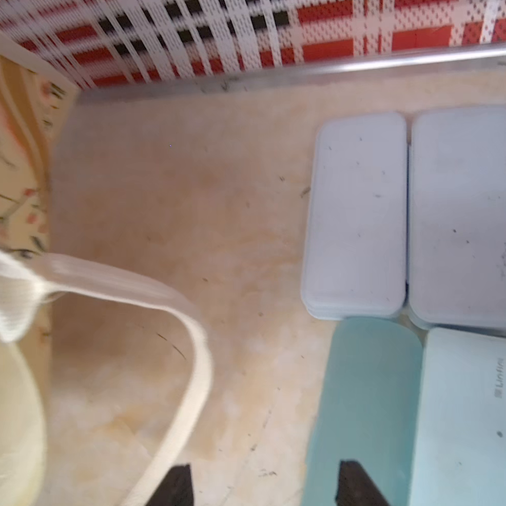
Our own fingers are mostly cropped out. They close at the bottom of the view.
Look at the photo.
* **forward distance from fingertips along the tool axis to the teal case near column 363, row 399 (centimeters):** 15.6
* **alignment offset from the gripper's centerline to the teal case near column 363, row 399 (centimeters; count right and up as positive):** [8.2, -10.9]
